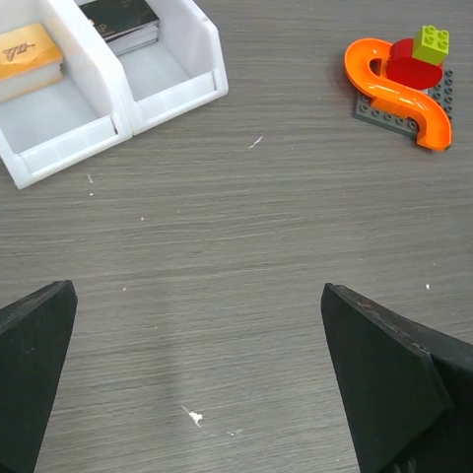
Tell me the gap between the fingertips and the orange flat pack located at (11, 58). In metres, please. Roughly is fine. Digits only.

0.39

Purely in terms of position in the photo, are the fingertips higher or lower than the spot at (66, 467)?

higher

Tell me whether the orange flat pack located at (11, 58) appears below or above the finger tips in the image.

above

